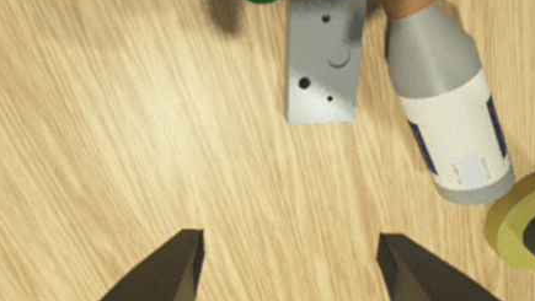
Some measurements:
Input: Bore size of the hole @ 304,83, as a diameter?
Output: 0.4 inches
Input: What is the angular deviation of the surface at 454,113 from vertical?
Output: 73 deg
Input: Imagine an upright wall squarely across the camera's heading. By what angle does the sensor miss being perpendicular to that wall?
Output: 27 deg
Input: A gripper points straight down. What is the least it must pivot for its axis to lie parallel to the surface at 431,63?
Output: 57 deg
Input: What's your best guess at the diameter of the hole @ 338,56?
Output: 0.6 inches
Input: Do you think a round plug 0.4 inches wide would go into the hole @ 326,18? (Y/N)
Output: N
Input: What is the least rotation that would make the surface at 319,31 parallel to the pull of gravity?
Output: 90 deg
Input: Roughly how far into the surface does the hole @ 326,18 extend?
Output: 0.3 inches
